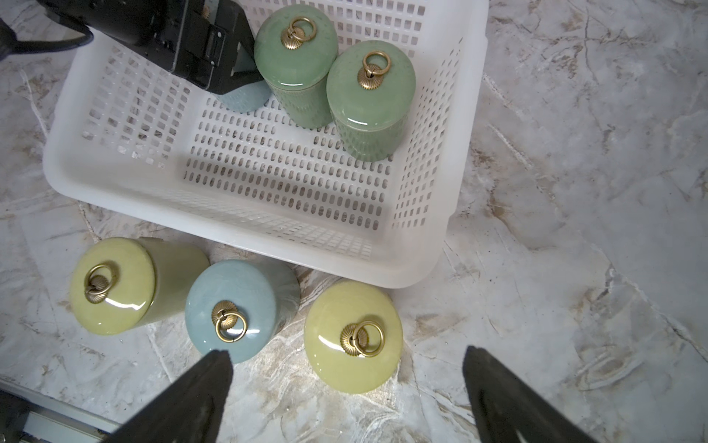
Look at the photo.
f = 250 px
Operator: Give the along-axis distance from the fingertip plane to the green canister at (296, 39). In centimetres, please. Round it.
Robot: 20 centimetres
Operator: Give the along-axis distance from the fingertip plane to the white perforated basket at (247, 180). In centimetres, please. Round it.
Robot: 23 centimetres
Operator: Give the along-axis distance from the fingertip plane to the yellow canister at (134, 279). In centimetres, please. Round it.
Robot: 10 centimetres
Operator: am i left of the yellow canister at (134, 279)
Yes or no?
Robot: No
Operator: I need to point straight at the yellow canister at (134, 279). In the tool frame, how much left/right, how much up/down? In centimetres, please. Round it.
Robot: Left by 18 centimetres and down by 5 centimetres
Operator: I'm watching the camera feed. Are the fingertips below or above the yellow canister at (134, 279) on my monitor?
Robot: Below
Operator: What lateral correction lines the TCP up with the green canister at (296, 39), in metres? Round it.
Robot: Left by 0.05 metres
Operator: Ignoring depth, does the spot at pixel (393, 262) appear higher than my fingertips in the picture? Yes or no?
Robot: Yes
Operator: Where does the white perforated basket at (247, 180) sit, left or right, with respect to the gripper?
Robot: Left
